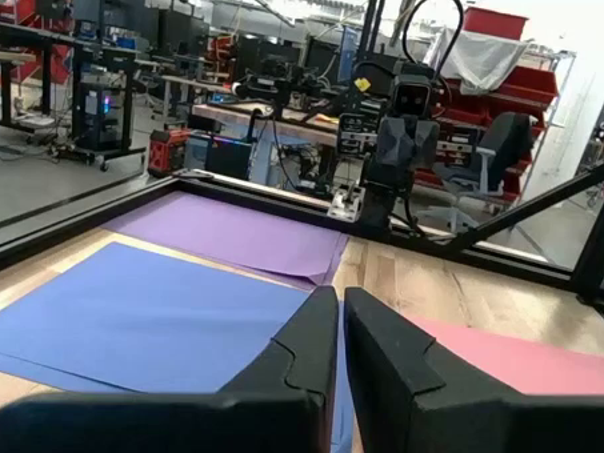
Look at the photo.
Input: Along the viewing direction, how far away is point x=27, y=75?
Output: 4.28 meters.
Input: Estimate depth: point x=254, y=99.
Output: 2.46 meters.
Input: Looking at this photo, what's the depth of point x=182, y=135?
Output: 3.53 meters.
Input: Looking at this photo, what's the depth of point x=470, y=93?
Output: 2.64 meters.
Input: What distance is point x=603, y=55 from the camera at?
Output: 4.04 meters.
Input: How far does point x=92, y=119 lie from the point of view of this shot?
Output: 3.80 meters.
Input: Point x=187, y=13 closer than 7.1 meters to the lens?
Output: Yes.
